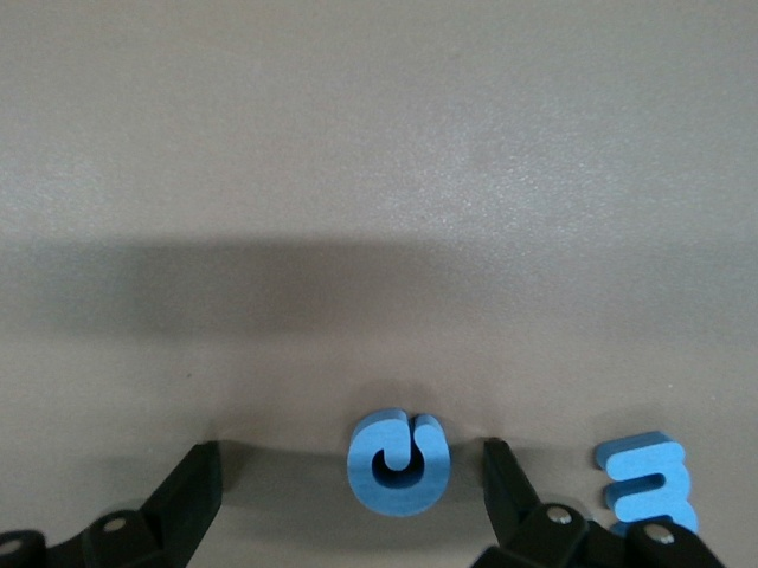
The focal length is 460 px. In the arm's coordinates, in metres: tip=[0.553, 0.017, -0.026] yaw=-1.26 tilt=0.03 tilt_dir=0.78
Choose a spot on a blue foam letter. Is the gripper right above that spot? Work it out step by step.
Blue foam letter: at (398, 456)
Where the gripper would land: (351, 452)
Offset right in the image ≈ 0.016 m
Offset up in the image ≈ 0.011 m
Image right, in the arm's axes = (cos(yaw), sin(yaw)) = (cos(-1.26), sin(-1.26)) = (0.306, -0.952)
Image up, in the arm's axes = (-sin(yaw), cos(yaw)) = (0.952, 0.306)
Move = offset right · image right + offset up · image up = 0.016 · (0.306, -0.952) + 0.011 · (0.952, 0.306) = (0.015, -0.012) m
Target = tip + move = (0.553, 0.017) + (0.015, -0.012) = (0.568, 0.005) m
Length of the move = √(0.015² + (-0.012)²) = 0.019 m
Lined up (within 0.02 m)? 0.019 < 0.02, so yes
